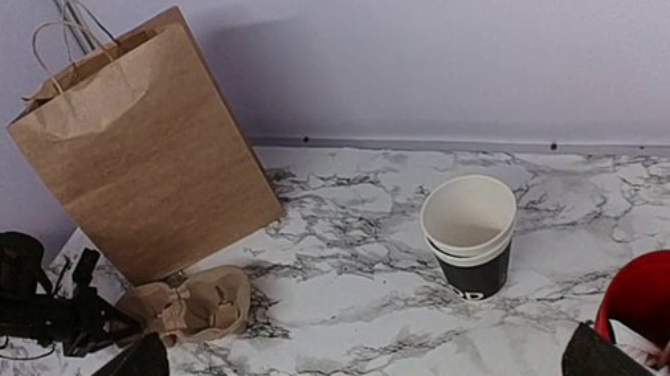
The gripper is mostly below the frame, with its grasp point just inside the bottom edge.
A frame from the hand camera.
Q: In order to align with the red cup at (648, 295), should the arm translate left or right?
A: right
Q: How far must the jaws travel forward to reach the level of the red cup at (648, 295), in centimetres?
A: 16.0
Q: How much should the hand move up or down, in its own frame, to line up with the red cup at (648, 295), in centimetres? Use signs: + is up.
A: -17.1
